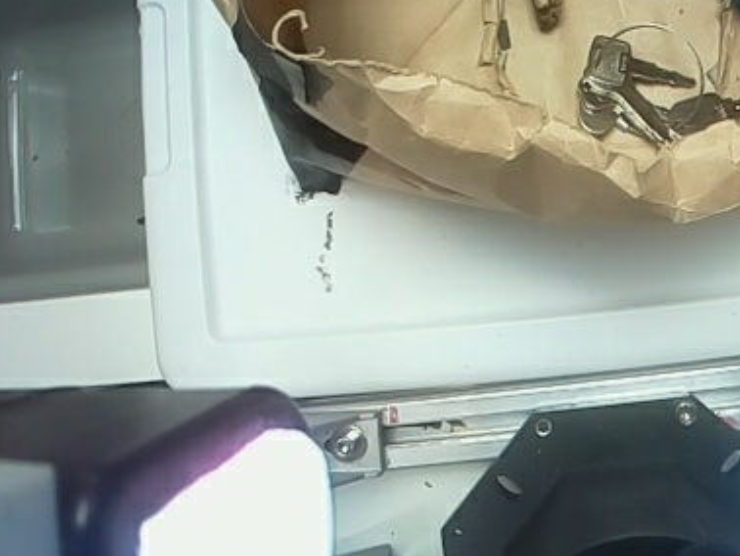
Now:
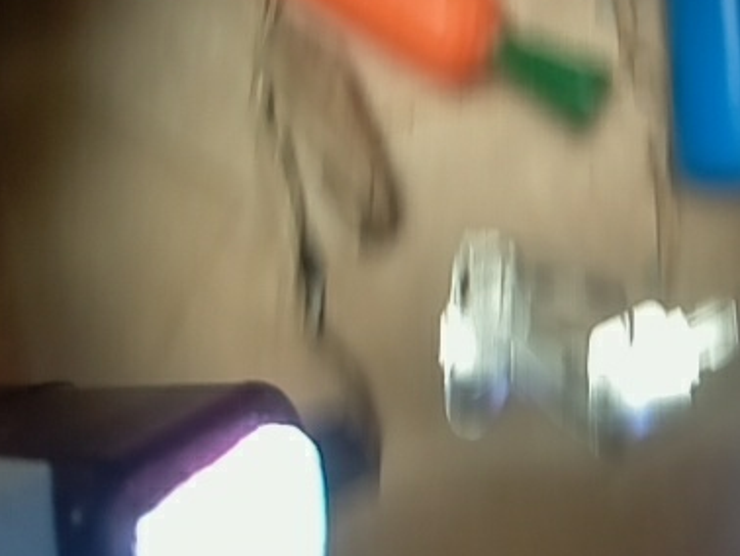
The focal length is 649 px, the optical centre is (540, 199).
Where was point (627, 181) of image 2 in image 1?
[703, 11]
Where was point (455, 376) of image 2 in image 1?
[584, 110]
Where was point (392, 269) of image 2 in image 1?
[552, 45]
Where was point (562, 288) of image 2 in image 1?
[656, 69]
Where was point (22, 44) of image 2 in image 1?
out of view
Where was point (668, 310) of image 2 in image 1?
[722, 91]
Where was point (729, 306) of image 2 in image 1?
out of view
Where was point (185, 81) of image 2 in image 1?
out of view
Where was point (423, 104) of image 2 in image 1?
out of view
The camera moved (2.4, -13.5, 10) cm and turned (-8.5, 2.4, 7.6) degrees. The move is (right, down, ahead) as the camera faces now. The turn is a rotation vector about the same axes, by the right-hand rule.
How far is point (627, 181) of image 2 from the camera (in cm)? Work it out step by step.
In image 1: (703, 11)
Lens distortion: small
Corrected for the turn = (703, 11) rotated by (8.5, -2.4, -7.6) degrees = (649, -116)
Shift in y = -116 - 181 = -297 px
Pixels from centre = -116 - 199 = -315 px
Depth = (focal length * move down - pixels from centre * move ahead) / shift = (649 * (-13.5) - (-315) * 10) / (-297) = (-8761.5 - (-3150)) / (-297) = -5611.5 / (-297) = 18.9 cm
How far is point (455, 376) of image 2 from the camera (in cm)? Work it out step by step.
In image 1: (584, 110)
Lens distortion: small
Corrected for the turn = (584, 110) rotated by (8.5, -2.4, -7.6) degrees = (539, 6)
Shift in y = 6 - 376 = -370 px
Pixels from centre = 6 - 199 = -193 px
Depth = (focal length * move down - pixels from centre * move ahead) / shift = (649 * (-13.5) - (-193) * 10) / (-370) = (-8761.5 - (-1930)) / (-370) = -6831.5 / (-370) = 18.5 cm
